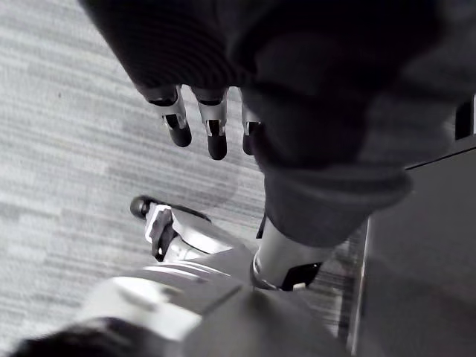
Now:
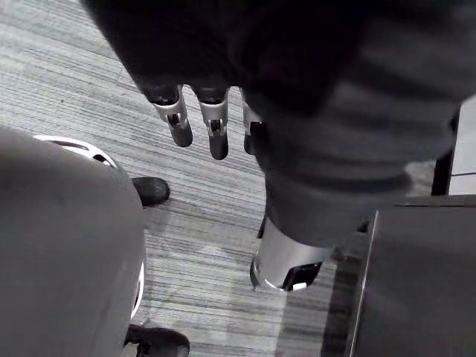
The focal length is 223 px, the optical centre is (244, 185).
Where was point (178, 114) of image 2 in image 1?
on the gripper
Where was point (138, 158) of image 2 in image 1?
[127, 148]
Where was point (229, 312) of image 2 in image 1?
hidden
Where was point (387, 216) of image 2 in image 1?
hidden
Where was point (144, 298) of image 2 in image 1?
hidden
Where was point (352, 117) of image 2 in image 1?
on the gripper
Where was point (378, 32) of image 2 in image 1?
on the gripper
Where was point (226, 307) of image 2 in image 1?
hidden
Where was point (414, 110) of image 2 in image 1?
on the gripper
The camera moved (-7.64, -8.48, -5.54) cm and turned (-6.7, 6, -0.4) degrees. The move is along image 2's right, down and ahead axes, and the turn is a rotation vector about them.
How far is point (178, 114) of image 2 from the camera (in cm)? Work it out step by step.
Match in image 1: it moves with the camera, so can't triangulate
Depth ≈ 14.6 cm
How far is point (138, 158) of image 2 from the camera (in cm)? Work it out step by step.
Match in image 1: (127, 148)
Lens distortion: small
Corrected for the turn = (127, 148) rotated by (6.7, -6, 0.4) degrees = (92, 116)
Disparity in x = 92 − 138 = -46 px
Pixels from centre = 92 − 244 = -152 px
Depth = (focal length × move right − pixels from centre × move ahead) ÷ disparity = (223 × (-7.64) − (-152) × (-5.54)) ÷ (-46) = (-1703.72 − 842.08) ÷ (-46) = -2545.8 ÷ (-46) = 55.3 cm
